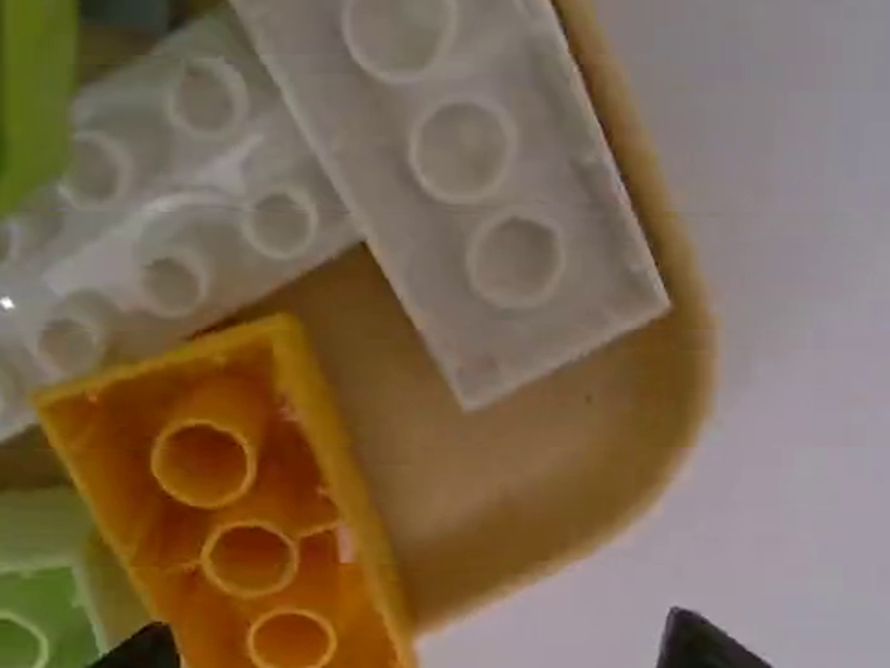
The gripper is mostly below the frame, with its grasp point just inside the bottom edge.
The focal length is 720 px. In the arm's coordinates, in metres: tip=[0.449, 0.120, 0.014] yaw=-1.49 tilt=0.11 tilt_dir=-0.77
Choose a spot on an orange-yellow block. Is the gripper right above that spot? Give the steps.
Orange-yellow block: pixel (251, 532)
Where the gripper would land: (408, 561)
Gap right in the picture ≈ -0.023 m
Gap up in the picture ≈ 0.011 m
Picture right, in the arm's axes = (cos(yaw), sin(yaw)) = (cos(-1.49), sin(-1.49)) = (0.081, -0.997)
Picture up, in the arm's axes = (-sin(yaw), cos(yaw)) = (0.997, 0.081)
Move = gap right * picture right + gap up * picture up = -0.023 * (0.081, -0.997) + 0.011 * (0.997, 0.081) = (0.009, 0.024) m
Target = tip + move = (0.449, 0.120) + (0.009, 0.024) = (0.458, 0.144) m
Distance to move = sqrt(0.009^2 + 0.024^2) = 0.026 m
Lined up (within 0.02 m)? 0.026 >= 0.02, so no
